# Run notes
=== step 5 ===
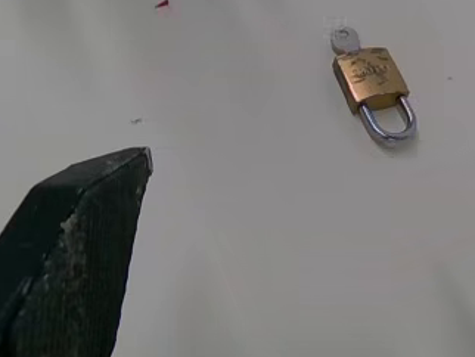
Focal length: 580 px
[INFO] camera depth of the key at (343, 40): 0.234 metres
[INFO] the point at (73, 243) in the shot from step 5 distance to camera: 0.074 metres
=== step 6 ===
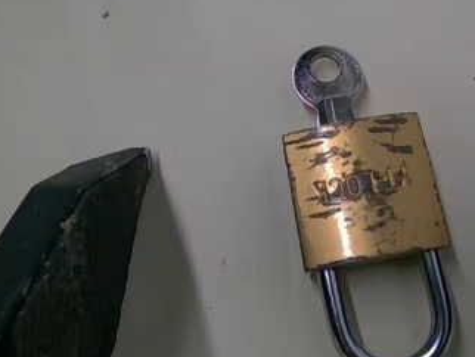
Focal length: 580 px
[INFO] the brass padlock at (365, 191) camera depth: 0.093 metres
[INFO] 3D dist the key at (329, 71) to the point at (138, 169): 0.041 metres
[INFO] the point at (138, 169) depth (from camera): 0.090 metres
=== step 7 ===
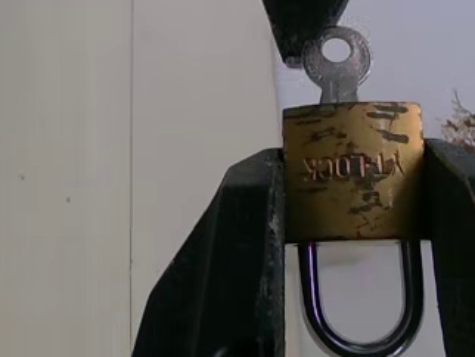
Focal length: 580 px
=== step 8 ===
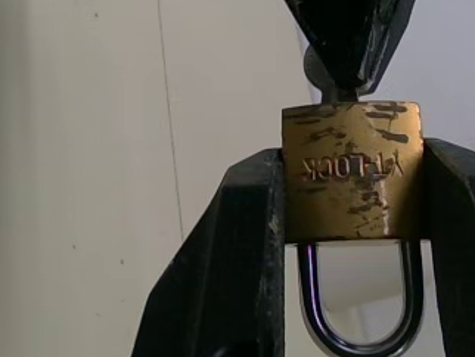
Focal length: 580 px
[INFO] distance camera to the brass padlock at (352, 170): 0.093 metres
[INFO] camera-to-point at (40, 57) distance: 0.281 metres
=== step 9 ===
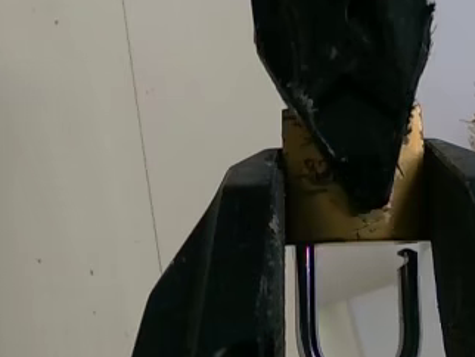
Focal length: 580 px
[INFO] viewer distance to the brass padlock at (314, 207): 0.089 metres
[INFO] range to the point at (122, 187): 0.339 metres
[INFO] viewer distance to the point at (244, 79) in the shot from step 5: 0.222 metres
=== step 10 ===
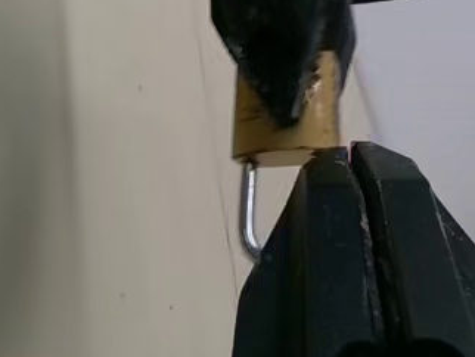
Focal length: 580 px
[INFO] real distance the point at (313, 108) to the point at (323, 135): 0.006 metres
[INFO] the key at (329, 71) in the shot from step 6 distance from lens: 0.107 metres
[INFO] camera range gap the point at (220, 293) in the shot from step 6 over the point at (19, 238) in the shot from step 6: 0.029 metres
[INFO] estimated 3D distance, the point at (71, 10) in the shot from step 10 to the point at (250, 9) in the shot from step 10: 0.259 metres
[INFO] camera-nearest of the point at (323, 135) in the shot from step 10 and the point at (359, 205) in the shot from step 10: the point at (359, 205) in the shot from step 10
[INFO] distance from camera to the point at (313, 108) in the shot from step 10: 0.119 metres
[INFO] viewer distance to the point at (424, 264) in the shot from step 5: 0.189 metres
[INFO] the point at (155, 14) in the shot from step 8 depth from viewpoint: 0.390 metres
